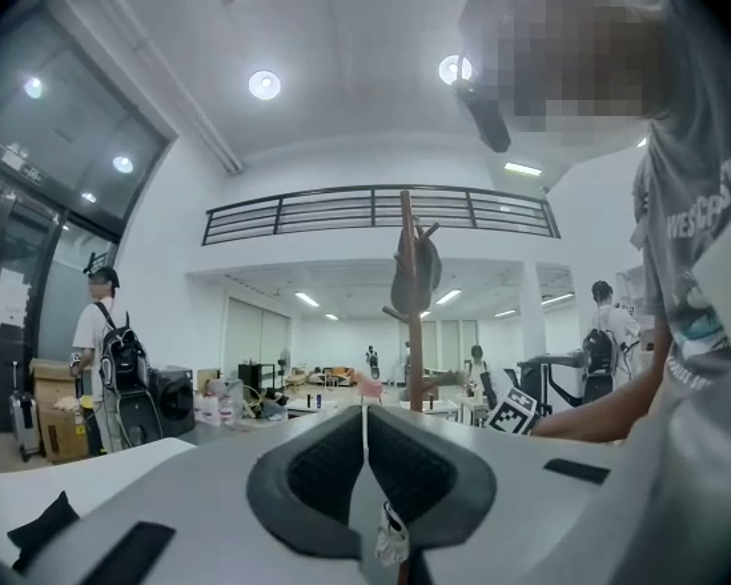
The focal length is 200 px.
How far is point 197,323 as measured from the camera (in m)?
2.948

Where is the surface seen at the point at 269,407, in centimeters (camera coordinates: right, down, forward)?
(-189.3, 222.7, 335.7)

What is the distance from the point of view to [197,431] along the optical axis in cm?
187.0

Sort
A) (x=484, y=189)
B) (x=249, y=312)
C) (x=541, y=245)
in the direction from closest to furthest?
(x=541, y=245) < (x=484, y=189) < (x=249, y=312)

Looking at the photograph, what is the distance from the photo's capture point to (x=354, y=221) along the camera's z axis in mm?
2877

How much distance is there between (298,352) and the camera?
688.0 cm

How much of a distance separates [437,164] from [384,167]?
0.971 meters

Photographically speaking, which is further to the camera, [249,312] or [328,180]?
[249,312]

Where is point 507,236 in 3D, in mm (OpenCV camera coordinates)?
(2031, -830, 2497)

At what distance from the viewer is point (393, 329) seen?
689.9 centimetres

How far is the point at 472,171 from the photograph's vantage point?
10.397ft

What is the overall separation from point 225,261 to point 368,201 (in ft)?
7.731

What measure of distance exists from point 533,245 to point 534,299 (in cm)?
82.8

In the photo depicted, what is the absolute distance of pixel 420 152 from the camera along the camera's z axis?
3.320 metres

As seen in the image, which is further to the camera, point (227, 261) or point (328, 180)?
point (328, 180)

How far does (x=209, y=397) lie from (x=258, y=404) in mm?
1101

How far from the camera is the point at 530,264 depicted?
237.7cm

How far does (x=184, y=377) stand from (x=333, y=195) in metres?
3.376

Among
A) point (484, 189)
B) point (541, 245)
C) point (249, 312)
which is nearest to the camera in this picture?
point (541, 245)

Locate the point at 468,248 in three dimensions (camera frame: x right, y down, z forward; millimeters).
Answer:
(1352, -597, 2478)

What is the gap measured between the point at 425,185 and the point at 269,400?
15.578 ft

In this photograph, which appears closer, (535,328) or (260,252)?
(535,328)

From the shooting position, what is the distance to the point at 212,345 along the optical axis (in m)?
3.265
